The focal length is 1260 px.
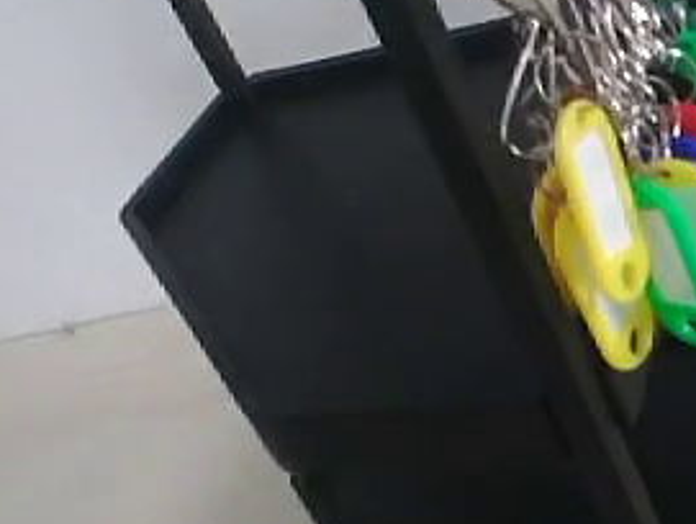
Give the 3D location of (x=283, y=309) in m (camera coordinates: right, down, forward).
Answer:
(-0.020, 0.015, 0.406)

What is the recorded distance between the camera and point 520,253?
0.27m

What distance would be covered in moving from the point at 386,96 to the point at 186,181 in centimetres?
9.1

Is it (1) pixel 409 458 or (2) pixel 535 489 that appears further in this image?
(2) pixel 535 489

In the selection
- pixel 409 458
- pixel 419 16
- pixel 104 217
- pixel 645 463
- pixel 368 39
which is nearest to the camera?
pixel 419 16

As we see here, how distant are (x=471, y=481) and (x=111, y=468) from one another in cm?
25.2

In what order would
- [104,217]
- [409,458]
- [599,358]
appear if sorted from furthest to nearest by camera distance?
[104,217] > [409,458] > [599,358]

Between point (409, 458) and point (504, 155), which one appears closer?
point (504, 155)

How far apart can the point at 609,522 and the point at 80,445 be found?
49.0 cm

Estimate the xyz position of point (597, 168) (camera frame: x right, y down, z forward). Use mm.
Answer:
(55, -21, 277)

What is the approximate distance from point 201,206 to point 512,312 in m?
0.25

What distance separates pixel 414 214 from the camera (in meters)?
0.42

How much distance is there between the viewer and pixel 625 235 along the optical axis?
28.3cm

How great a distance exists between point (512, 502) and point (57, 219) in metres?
0.41

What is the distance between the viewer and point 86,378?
0.82 metres

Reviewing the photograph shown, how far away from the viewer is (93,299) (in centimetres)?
85.8

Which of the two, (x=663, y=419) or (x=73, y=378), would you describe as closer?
(x=663, y=419)

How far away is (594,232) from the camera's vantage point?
278 mm

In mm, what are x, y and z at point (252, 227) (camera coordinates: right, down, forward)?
(-35, -13, 470)

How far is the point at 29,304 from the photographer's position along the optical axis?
877mm

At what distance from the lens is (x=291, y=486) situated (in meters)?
0.63

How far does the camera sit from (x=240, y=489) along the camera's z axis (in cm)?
64.8
